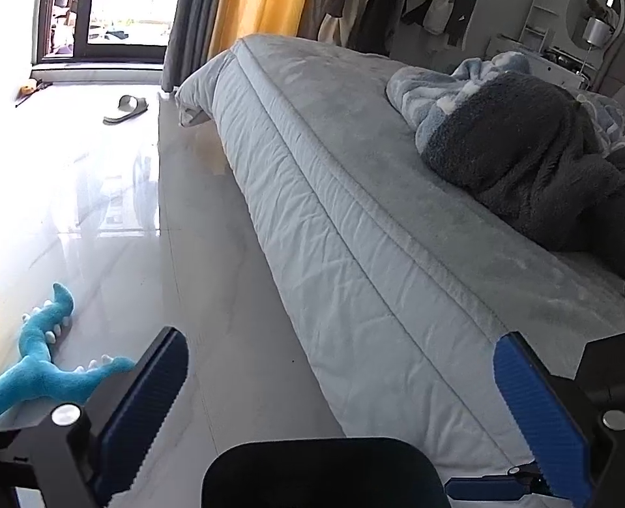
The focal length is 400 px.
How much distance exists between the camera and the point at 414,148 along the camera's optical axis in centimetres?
54.2

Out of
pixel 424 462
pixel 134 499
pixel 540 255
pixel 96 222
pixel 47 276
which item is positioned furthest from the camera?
pixel 96 222

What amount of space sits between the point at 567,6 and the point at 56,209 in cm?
294.0

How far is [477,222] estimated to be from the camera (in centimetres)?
40.6

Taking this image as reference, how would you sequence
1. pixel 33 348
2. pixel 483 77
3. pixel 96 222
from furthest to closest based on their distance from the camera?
pixel 96 222
pixel 33 348
pixel 483 77

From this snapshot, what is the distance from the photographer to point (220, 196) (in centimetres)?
113.2

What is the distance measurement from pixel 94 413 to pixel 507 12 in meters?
2.91

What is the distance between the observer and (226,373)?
2.294 ft

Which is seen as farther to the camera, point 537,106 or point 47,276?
point 47,276

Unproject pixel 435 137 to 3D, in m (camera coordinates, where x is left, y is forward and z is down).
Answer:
(-0.146, 0.445, -0.137)

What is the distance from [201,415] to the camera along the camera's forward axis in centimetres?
61.9

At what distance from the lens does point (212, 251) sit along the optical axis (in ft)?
3.11

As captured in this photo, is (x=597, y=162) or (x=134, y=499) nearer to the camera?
(x=597, y=162)

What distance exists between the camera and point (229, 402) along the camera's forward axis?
2.144 feet

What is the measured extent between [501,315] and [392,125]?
1.243 ft

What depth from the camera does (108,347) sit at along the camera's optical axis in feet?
2.18

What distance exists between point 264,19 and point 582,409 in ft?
6.35

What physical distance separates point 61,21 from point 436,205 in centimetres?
218.5

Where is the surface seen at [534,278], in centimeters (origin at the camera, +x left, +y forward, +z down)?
(-21.3, 34.3, 2.7)

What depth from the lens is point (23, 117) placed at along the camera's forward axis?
1.23 metres

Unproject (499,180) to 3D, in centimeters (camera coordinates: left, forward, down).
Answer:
(-21.6, 42.2, -8.2)

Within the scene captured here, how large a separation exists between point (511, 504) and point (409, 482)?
0.13 metres
